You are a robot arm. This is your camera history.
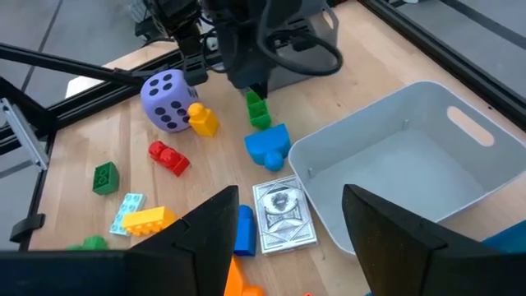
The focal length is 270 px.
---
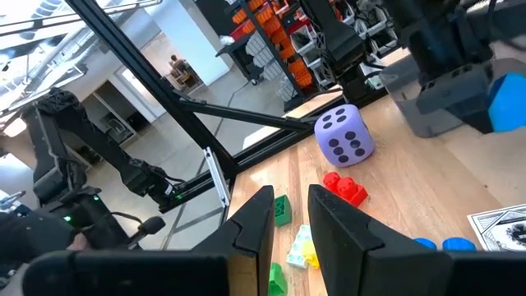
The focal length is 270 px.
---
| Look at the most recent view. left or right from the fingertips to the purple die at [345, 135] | right |
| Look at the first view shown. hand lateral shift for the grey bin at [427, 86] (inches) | right: 7.0 |
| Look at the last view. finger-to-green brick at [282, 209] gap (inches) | 13.9 |
